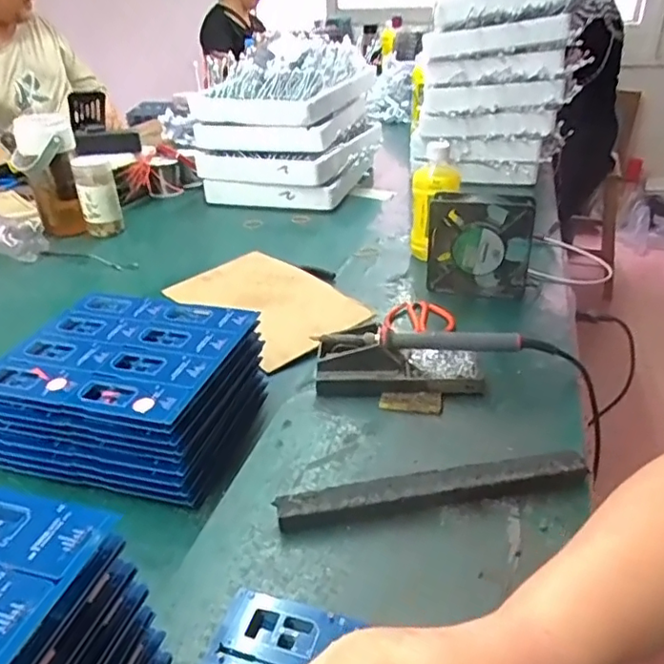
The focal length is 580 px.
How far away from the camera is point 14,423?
1.531ft

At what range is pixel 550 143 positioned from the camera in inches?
43.26

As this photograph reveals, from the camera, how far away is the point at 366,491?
0.434 meters

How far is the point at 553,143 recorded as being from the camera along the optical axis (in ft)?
3.605

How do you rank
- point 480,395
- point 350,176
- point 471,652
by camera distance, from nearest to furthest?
1. point 471,652
2. point 480,395
3. point 350,176

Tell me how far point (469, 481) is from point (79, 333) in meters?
0.366

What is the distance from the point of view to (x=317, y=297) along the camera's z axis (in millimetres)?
718

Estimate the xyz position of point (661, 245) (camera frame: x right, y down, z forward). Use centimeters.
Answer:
(142.9, -37.4, 251.6)

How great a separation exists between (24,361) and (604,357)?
2.384ft

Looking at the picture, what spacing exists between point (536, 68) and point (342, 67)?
1.245ft

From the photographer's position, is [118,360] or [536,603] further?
[118,360]

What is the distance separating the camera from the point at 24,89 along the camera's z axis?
1594 millimetres

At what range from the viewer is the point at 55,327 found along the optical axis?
539 millimetres

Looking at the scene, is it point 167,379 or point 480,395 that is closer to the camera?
point 167,379

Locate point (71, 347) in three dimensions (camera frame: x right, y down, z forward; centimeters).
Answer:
(-22.9, 1.4, 51.0)

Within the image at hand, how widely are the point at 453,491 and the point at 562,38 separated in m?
0.845

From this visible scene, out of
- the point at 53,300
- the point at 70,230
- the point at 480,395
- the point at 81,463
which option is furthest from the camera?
the point at 70,230

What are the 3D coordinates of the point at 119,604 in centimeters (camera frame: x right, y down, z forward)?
(-11.4, 14.6, 31.0)

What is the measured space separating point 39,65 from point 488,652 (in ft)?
6.146

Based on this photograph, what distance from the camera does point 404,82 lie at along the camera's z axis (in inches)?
68.54

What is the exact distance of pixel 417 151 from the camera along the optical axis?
115.1cm

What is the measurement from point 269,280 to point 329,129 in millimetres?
411

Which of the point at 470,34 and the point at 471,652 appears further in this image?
the point at 470,34
